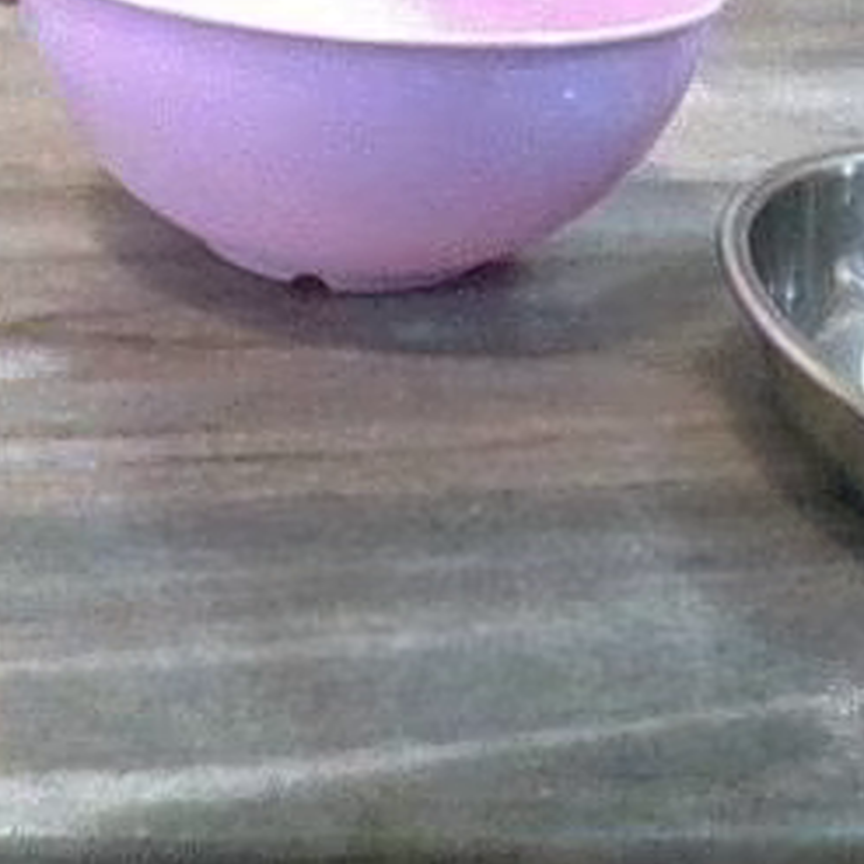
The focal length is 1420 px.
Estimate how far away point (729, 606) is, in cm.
20.5
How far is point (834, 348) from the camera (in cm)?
26.9
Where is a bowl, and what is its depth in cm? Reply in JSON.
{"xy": [369, 75], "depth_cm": 22.3}
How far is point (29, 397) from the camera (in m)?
0.240
